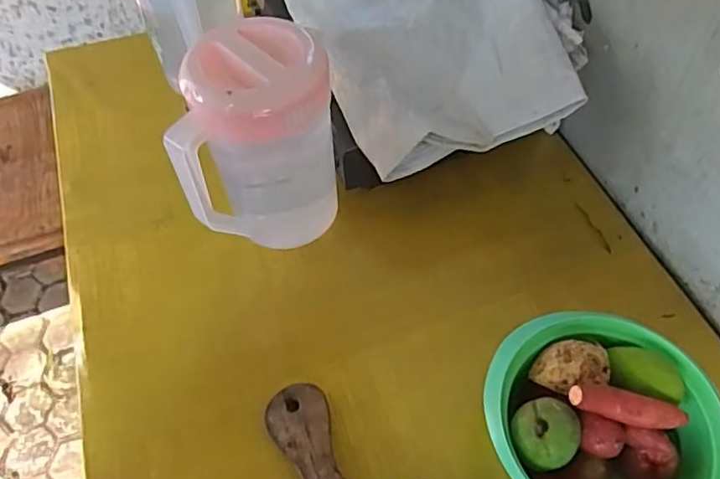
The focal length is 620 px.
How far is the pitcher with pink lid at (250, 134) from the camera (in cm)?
61.4
